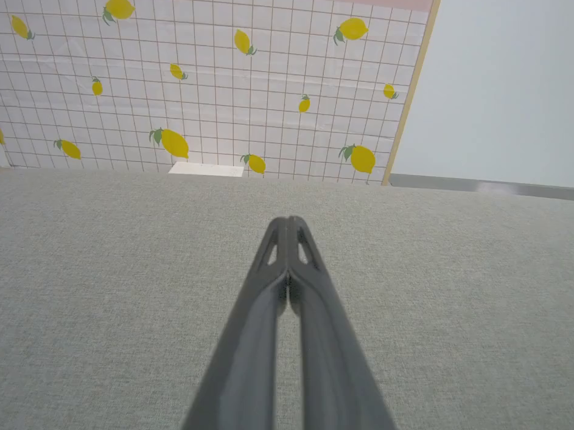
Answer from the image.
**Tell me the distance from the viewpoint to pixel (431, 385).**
20.8 cm

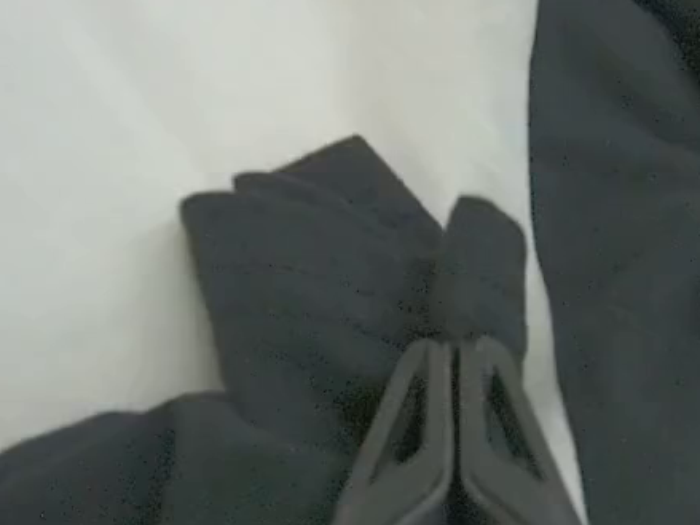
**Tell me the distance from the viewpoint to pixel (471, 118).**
15.3 cm

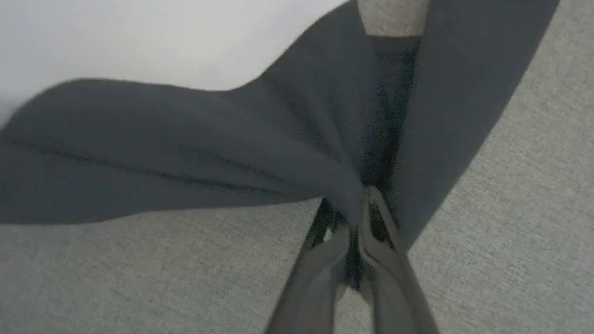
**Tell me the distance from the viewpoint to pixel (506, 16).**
14.2 cm

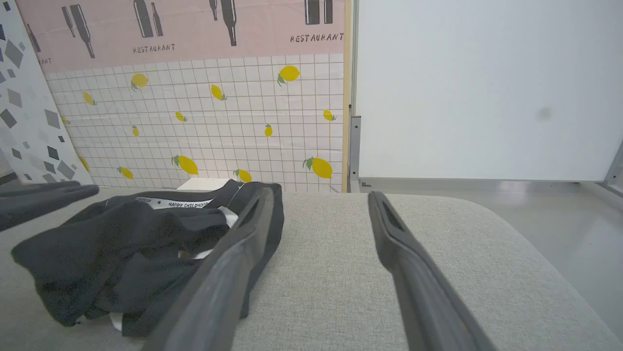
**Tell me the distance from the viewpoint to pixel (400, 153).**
102.1 cm

